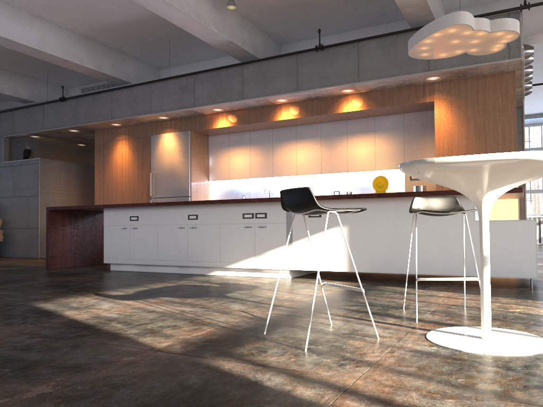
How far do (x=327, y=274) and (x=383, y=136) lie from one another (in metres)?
2.94

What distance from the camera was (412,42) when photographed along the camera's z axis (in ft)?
17.6

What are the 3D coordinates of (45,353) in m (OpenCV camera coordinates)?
(-1.22, 0.70, 2.33)

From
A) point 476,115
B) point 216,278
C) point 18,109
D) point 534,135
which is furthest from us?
point 534,135

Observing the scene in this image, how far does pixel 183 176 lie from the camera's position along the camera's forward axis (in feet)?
29.1

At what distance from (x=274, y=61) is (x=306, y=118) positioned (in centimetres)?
107

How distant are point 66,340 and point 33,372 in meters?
0.60

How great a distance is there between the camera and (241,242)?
19.2 feet

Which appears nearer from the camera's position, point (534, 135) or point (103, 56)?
point (103, 56)

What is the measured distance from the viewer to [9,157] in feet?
35.1

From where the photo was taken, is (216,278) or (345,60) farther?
(345,60)

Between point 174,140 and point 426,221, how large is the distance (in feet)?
18.6

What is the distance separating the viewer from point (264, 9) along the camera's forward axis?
7.24 meters

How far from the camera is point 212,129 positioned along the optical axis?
8.69 metres

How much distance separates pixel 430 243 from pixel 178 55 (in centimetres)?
659

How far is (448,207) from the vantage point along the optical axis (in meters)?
3.38

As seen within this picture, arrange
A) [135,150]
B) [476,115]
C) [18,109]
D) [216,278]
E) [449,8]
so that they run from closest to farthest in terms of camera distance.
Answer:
1. [216,278]
2. [476,115]
3. [449,8]
4. [135,150]
5. [18,109]

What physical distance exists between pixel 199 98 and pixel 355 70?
2846 millimetres

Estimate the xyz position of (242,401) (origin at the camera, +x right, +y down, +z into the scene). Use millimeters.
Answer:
(-172, 667, 1662)

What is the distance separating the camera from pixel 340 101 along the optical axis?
7540 mm

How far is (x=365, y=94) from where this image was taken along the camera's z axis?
7.36 metres

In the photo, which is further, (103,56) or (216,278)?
(103,56)

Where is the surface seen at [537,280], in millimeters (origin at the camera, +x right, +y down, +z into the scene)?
(2693, 731, 5130)
